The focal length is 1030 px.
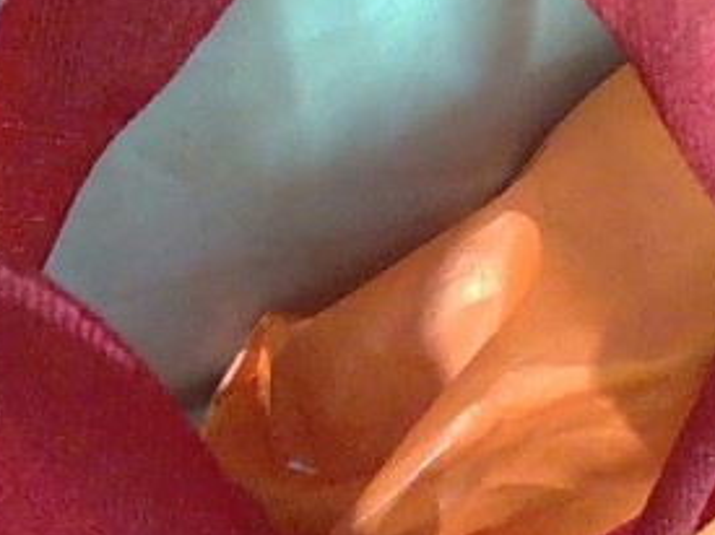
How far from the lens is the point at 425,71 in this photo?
104 millimetres

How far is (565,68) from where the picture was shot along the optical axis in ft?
0.386

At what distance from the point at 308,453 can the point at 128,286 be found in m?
0.025

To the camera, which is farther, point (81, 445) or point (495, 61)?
point (495, 61)

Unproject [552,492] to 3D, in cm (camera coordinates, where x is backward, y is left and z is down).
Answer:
(-9.0, -1.7, 2.0)

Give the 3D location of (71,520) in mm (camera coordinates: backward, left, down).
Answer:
(-59, 17, 15)

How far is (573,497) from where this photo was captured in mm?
90

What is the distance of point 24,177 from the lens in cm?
8.2

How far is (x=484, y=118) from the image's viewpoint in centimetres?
11.6

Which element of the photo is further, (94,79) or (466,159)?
(466,159)

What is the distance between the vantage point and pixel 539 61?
0.371 feet

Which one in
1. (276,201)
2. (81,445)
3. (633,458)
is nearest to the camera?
(81,445)

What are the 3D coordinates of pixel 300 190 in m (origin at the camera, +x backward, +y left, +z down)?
(-0.108, 0.006, -0.008)

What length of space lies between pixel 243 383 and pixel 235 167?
33 millimetres

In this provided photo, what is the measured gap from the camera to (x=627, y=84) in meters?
0.104

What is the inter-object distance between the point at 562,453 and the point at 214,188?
4.1cm

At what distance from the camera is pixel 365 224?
12.0cm

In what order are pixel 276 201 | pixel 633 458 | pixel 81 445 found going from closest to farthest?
pixel 81 445 < pixel 633 458 < pixel 276 201

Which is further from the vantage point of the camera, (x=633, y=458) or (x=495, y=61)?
(x=495, y=61)

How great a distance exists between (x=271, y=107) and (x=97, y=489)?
0.045 meters

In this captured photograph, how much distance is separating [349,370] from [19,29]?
0.152 ft

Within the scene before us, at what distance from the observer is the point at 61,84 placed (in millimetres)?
78
